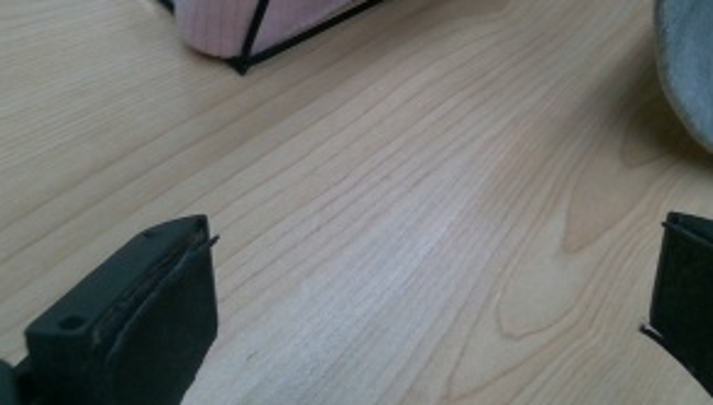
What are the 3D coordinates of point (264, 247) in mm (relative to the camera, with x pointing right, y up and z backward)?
(-29, -15, -171)

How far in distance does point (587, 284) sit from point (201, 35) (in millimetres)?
169

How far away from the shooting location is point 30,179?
0.175m

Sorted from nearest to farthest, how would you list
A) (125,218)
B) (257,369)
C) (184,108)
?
(257,369) < (125,218) < (184,108)

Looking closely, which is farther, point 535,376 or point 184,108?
point 184,108

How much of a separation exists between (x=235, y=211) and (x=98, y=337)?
115mm

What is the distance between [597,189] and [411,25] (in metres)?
0.111

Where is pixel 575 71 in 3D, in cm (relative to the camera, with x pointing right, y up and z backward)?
(10.2, 6.1, -24.3)

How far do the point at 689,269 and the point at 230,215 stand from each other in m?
0.134

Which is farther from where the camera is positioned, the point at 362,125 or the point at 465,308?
the point at 362,125

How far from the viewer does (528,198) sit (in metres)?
0.197

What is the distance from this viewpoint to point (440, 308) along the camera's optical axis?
16.7 centimetres

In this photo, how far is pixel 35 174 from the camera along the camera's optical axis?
17.6 cm

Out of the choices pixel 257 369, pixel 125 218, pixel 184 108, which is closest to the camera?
pixel 257 369

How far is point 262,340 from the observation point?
0.154m

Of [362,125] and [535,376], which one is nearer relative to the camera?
[535,376]

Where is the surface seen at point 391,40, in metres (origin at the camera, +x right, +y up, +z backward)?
(0.016, 0.073, -0.238)

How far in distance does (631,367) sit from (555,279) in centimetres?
3.5

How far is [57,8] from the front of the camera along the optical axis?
0.221 meters

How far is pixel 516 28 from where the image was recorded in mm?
257

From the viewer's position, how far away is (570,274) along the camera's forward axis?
18.0 cm

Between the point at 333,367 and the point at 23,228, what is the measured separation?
0.104 metres

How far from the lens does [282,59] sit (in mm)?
222
